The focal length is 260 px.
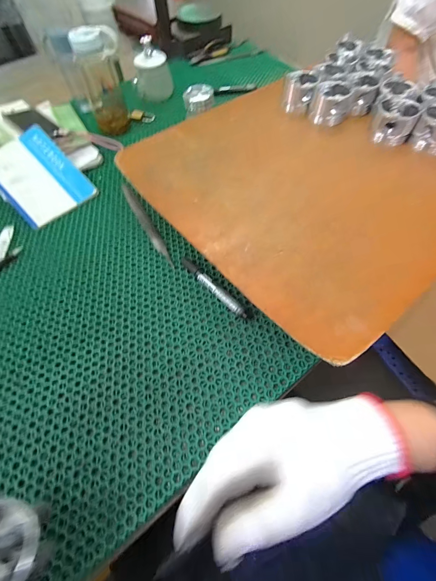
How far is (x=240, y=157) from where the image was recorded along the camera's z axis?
46.3 cm

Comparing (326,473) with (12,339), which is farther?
(12,339)

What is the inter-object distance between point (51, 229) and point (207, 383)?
403 mm

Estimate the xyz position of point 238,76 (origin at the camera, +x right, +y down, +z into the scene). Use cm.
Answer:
(6.1, -63.4, 77.2)

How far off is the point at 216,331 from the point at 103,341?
0.161 m

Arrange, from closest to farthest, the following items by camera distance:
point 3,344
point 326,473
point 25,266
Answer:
point 326,473
point 3,344
point 25,266

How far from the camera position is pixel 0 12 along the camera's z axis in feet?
4.784

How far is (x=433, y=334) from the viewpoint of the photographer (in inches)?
34.17

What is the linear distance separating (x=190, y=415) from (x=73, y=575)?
175mm

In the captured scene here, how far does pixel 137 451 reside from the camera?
11.99 inches

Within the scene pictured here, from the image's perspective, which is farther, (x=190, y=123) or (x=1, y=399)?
(x=190, y=123)

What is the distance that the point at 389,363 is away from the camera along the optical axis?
3.204 feet

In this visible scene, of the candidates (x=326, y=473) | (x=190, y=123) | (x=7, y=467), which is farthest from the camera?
(x=190, y=123)

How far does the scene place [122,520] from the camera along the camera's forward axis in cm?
27.2

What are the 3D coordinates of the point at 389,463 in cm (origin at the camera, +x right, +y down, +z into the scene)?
(11.2, 11.4, 17.2)

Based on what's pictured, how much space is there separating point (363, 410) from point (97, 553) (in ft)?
0.965

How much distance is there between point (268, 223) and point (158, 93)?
1.828 feet

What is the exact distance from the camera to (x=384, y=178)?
15.74 inches

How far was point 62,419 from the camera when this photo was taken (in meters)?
0.322

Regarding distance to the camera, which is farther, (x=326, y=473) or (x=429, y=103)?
(x=429, y=103)

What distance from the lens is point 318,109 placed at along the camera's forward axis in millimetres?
499

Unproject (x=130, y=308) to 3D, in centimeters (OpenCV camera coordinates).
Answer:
(-13.3, 2.7, 39.7)

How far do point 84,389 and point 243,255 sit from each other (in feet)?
0.898
